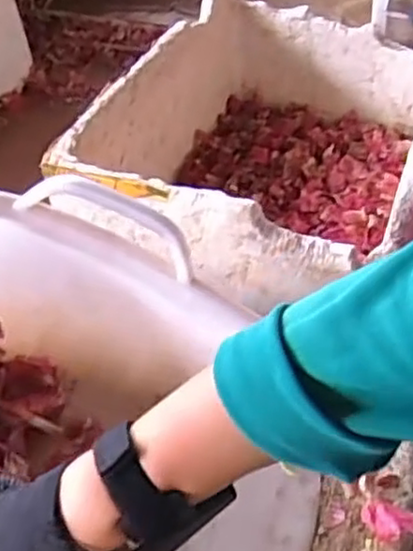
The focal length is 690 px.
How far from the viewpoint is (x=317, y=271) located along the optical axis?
76.5 cm

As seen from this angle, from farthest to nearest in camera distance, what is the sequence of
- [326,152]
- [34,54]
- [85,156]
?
[34,54]
[326,152]
[85,156]

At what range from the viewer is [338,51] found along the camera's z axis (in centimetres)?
119.7

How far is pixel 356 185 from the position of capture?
107.7 cm

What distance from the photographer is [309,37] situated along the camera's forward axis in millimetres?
1191

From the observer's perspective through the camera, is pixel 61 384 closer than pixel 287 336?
No

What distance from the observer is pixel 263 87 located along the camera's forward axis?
4.166 feet

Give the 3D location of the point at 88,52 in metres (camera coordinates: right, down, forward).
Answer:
(-0.258, -0.495, 1.541)

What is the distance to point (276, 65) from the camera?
1247mm

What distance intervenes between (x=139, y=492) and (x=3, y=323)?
277 millimetres

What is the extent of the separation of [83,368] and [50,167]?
29.4 centimetres

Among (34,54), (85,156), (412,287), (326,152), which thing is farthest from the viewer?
(34,54)

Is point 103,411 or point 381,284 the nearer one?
point 381,284

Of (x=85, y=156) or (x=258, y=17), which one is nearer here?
(x=85, y=156)

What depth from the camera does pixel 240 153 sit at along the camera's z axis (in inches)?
45.14

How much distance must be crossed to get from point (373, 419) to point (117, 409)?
0.920 ft

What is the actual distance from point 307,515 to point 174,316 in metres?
0.18

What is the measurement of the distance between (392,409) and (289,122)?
0.93 m

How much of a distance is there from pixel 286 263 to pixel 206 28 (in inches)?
21.39

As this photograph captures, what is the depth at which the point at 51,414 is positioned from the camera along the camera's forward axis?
0.57 meters

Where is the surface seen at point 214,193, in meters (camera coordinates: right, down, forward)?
(0.011, -0.091, 0.755)

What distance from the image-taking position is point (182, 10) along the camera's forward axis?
62.41 inches

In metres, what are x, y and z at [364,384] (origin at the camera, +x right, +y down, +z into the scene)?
(0.082, 0.056, 0.348)
